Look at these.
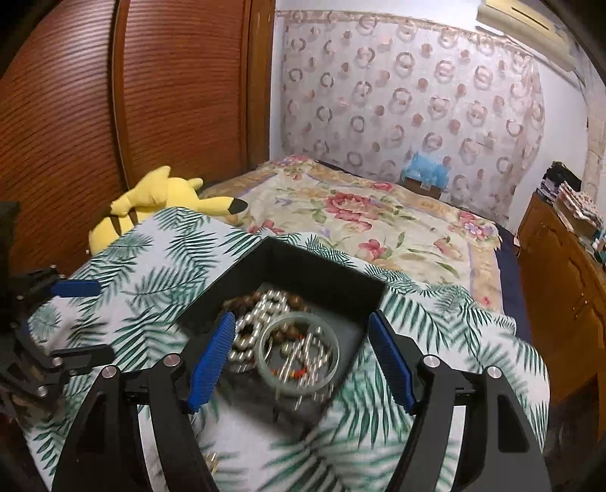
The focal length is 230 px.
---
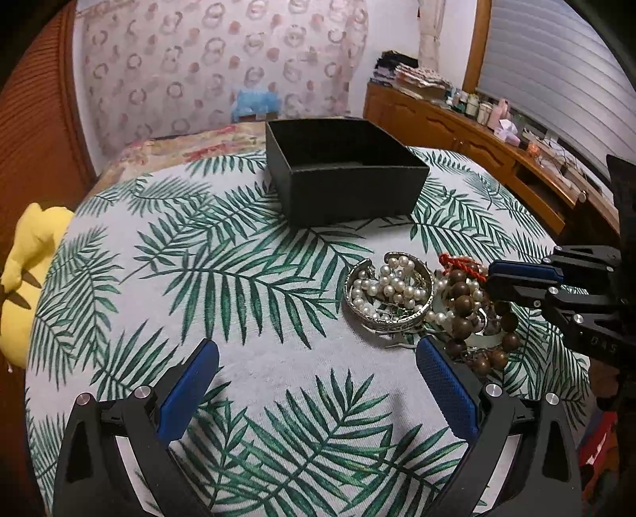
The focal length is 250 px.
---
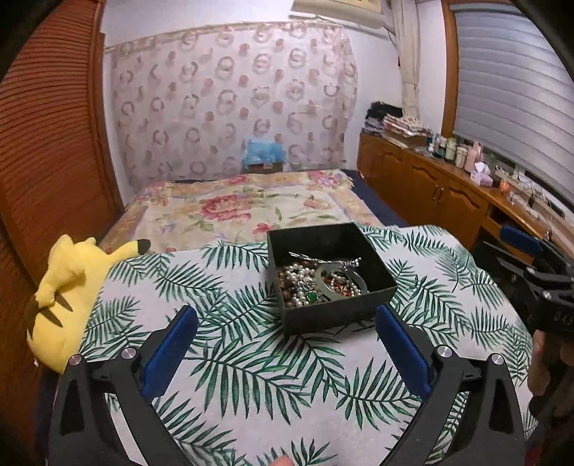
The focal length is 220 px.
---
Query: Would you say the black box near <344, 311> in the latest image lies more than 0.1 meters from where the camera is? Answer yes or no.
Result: Yes
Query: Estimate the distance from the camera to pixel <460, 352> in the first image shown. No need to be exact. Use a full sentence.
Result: Measured from the camera, pixel <460, 352> in the first image shown is 0.19 meters away.
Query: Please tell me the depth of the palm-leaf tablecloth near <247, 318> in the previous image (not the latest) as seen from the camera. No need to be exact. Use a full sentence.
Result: Relative to the camera, the palm-leaf tablecloth near <247, 318> in the previous image (not the latest) sits at a depth of 0.15 meters.
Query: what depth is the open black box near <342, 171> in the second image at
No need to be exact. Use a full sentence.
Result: The open black box near <342, 171> in the second image lies at roughly 0.17 meters from the camera.
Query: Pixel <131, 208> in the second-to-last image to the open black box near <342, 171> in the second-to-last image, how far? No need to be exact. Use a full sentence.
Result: The direct distance between pixel <131, 208> in the second-to-last image and the open black box near <342, 171> in the second-to-last image works out to 0.23 meters.
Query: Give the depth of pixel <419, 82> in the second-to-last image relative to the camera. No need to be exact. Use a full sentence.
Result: By my estimate, pixel <419, 82> in the second-to-last image is 1.19 meters from the camera.
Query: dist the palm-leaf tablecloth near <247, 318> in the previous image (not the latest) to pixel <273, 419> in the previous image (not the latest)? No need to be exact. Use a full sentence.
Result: The distance of the palm-leaf tablecloth near <247, 318> in the previous image (not the latest) from pixel <273, 419> in the previous image (not the latest) is about 0.07 meters.
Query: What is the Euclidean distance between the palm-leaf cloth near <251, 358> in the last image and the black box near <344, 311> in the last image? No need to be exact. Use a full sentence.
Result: Going straight from the palm-leaf cloth near <251, 358> in the last image to the black box near <344, 311> in the last image covers 0.11 meters.
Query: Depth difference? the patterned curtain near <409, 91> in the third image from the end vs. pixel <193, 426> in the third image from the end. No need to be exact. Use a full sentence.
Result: Along the viewing axis, the patterned curtain near <409, 91> in the third image from the end lies beyond pixel <193, 426> in the third image from the end by 1.19 meters.
